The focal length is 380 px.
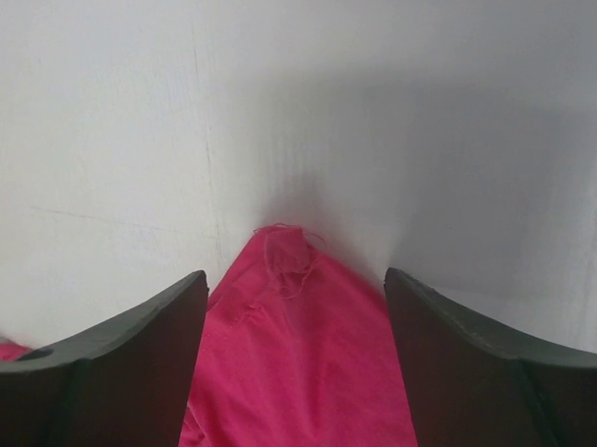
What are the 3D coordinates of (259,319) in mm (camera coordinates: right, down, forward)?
(-20, 48, 194)

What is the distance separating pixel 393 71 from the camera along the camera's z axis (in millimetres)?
142

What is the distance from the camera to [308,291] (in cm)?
16.6

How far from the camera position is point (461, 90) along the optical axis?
5.26 inches

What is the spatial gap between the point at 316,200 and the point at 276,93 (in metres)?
0.048

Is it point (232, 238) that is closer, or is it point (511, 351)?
point (511, 351)

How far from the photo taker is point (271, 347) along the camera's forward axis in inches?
7.76

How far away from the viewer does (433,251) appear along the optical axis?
152mm

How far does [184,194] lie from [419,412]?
0.499ft

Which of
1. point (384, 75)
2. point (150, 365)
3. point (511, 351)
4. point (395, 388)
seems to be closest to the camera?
point (511, 351)

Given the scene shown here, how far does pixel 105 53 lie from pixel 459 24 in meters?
0.174

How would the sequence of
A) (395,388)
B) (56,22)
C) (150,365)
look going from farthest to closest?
1. (56,22)
2. (395,388)
3. (150,365)

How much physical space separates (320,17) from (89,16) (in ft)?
0.438

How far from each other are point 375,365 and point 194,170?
12.7cm

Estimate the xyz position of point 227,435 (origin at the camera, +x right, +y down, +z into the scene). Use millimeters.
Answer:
(-43, 128, 230)

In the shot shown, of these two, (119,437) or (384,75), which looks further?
(384,75)

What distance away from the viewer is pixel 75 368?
0.063m

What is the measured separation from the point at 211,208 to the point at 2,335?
355 millimetres

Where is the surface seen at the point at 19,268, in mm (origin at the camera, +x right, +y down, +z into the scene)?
(-245, 40, 338)

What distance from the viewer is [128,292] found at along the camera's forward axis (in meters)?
0.264

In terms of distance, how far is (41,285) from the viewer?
328 millimetres

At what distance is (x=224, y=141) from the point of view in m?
0.183

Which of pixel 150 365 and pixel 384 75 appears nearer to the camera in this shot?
pixel 150 365
